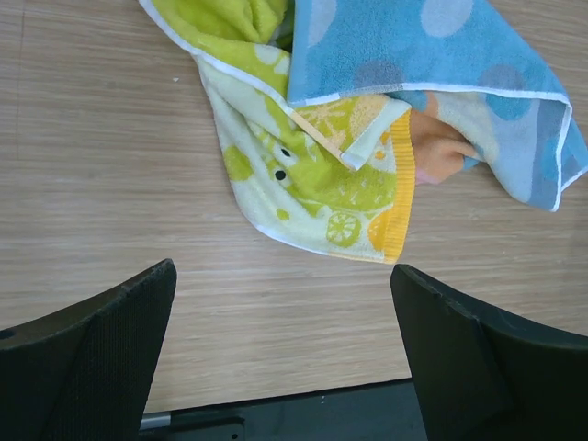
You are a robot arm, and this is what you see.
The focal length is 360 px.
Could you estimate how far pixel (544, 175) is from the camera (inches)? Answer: about 14.4 in
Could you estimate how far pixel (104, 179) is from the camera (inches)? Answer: about 11.1 in
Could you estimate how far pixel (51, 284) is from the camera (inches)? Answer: about 11.3 in
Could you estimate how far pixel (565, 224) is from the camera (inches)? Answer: about 16.7 in
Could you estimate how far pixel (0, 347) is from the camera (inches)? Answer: about 2.5 in
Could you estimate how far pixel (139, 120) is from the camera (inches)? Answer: about 11.0 in
